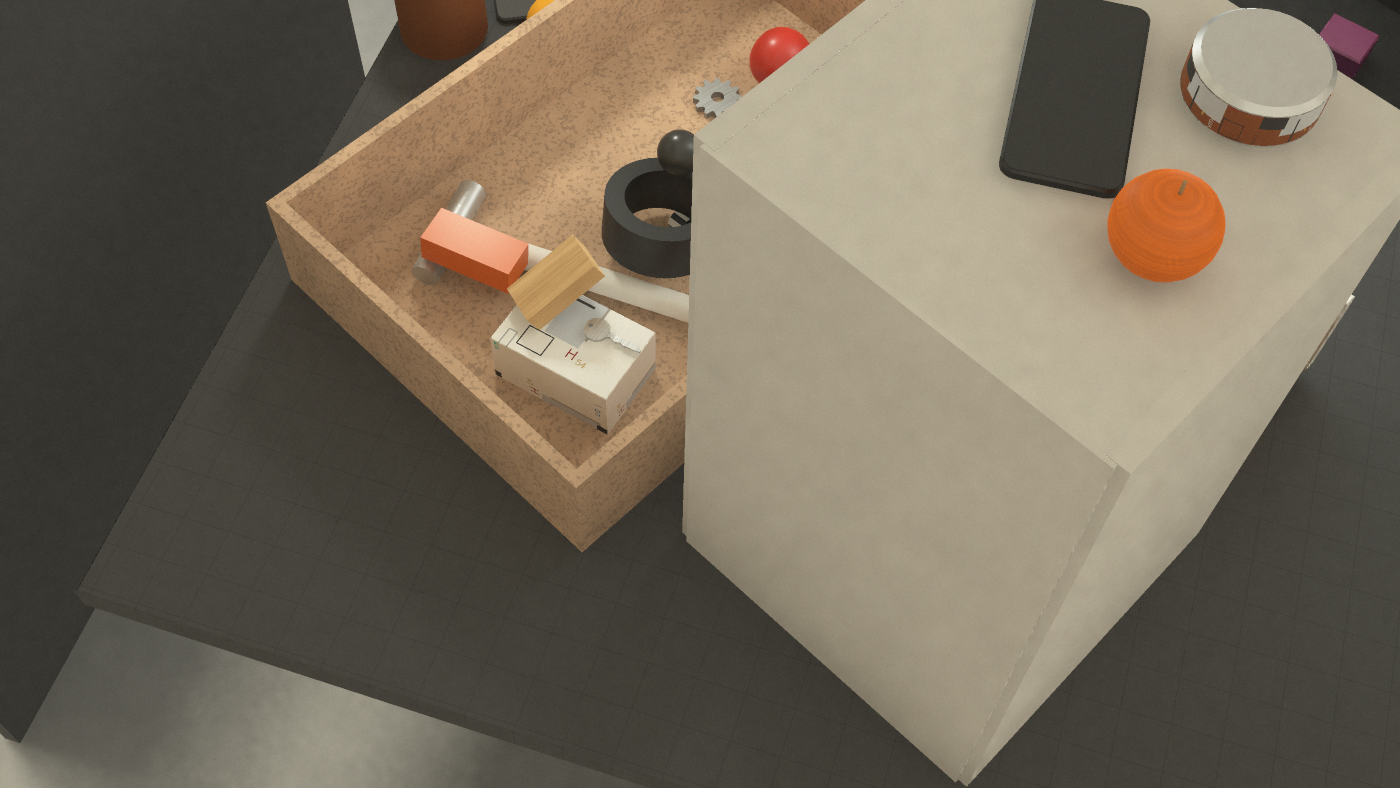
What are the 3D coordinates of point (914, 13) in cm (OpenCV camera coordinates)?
(13.4, -23.7, 103.0)

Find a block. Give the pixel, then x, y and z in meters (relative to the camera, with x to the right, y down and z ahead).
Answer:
(1348, 44), at (0.458, -0.247, 1.166)

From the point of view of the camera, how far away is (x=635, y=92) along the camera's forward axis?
1686 mm

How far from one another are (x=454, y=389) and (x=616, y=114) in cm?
41.0

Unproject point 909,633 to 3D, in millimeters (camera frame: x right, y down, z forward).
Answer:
(153, 175, 1204)

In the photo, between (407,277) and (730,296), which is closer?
(730,296)

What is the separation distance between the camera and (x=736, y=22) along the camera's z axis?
68.41 inches

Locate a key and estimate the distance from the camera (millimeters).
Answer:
[604, 332], 1457 millimeters

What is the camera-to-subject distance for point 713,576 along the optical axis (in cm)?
141.6

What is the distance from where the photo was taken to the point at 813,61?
1.007 meters

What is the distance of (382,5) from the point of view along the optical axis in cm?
257.4

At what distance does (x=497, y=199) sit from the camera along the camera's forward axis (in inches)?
63.48

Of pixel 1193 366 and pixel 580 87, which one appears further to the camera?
pixel 580 87

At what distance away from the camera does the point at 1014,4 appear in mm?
1035

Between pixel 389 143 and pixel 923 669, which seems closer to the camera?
pixel 923 669

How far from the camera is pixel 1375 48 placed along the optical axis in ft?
3.915

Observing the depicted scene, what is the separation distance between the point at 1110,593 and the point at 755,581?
305 millimetres

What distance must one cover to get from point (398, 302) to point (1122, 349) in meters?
0.826

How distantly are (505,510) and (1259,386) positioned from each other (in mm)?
662
